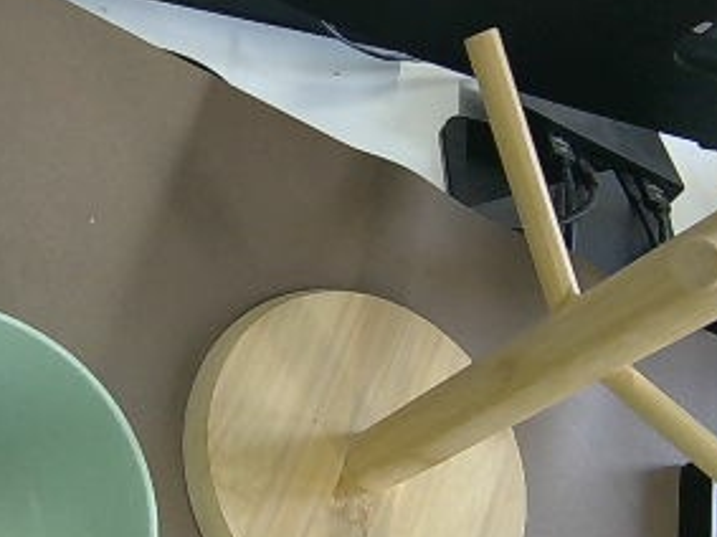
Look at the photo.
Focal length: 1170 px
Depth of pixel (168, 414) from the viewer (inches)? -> 16.8 in
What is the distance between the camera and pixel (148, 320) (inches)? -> 17.3 in
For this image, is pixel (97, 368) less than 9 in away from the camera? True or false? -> false
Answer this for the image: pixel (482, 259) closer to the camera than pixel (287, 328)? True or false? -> false
